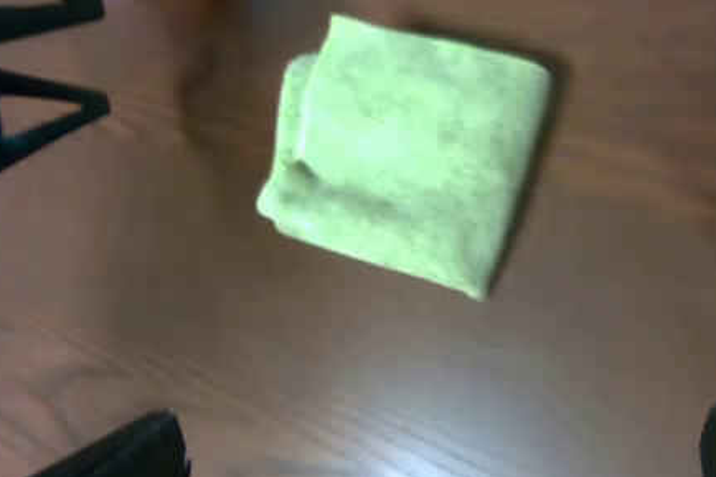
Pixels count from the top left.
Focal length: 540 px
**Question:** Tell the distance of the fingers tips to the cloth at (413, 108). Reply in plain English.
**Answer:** I estimate 23.1 centimeters.

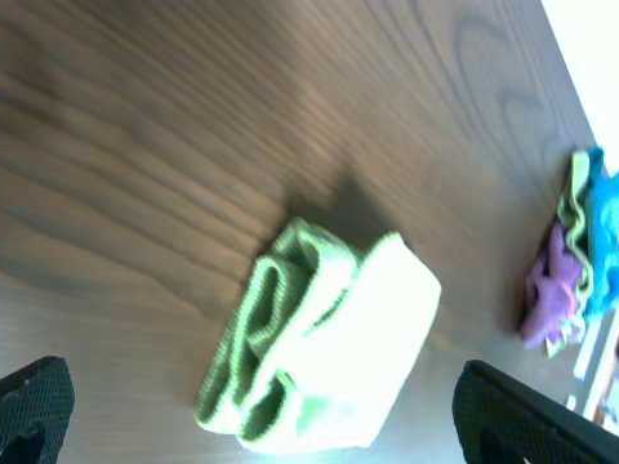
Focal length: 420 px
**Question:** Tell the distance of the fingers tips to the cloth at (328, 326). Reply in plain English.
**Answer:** I estimate 11.8 centimeters.

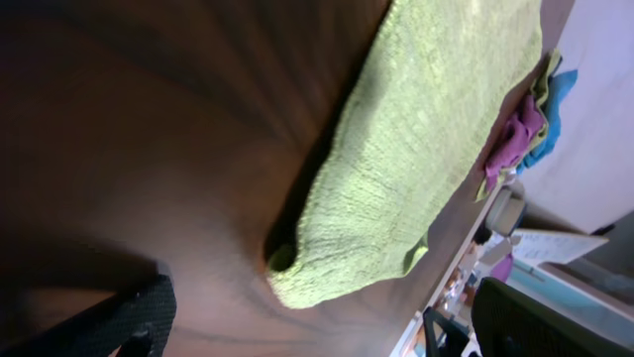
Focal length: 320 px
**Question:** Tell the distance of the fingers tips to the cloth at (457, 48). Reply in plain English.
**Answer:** I estimate 16.8 centimeters.

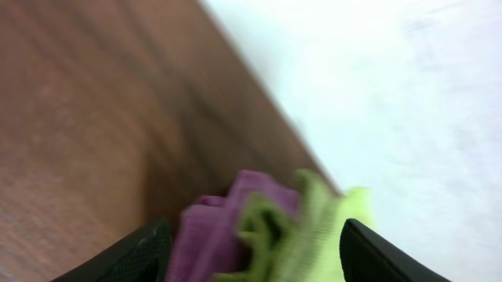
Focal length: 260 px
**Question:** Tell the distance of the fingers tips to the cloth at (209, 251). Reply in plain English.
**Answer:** I estimate 8.9 centimeters.

